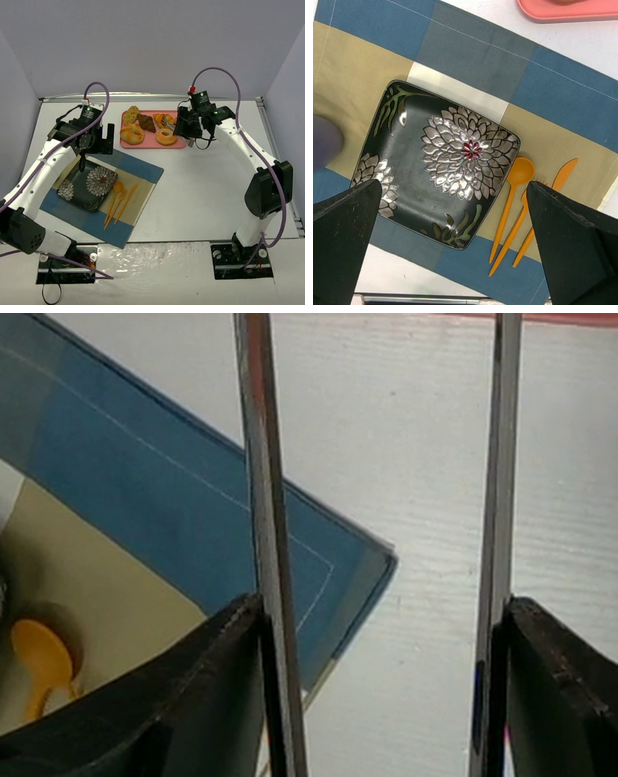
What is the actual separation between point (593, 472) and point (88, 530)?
24.8 centimetres

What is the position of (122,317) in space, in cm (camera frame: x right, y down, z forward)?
(-8.6, -10.5, 36.0)

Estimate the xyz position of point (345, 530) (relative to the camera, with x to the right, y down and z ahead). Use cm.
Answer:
(1.6, -0.6, 33.8)

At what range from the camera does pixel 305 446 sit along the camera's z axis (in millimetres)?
338

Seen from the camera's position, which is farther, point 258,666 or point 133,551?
point 133,551

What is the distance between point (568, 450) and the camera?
0.291m

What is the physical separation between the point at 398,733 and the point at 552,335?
0.621 feet

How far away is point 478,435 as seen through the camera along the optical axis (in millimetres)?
305

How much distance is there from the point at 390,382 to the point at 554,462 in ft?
0.244

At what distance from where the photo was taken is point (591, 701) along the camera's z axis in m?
0.086

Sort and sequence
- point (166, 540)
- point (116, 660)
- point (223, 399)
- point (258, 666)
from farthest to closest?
point (116, 660)
point (166, 540)
point (223, 399)
point (258, 666)

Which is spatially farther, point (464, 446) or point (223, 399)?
point (223, 399)

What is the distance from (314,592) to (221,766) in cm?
24.4

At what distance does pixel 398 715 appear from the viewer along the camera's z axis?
0.355m

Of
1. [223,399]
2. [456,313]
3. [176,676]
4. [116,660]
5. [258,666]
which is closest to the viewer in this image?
[176,676]

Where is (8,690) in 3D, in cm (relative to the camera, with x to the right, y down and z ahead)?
(-16.5, 7.9, 44.8)

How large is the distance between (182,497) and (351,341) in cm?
11.2

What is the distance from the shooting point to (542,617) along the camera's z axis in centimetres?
12.3

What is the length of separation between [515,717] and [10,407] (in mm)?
341

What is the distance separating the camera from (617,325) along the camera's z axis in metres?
0.268

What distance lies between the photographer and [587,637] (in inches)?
12.13

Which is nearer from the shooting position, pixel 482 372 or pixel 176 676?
pixel 176 676

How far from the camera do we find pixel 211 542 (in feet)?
1.214
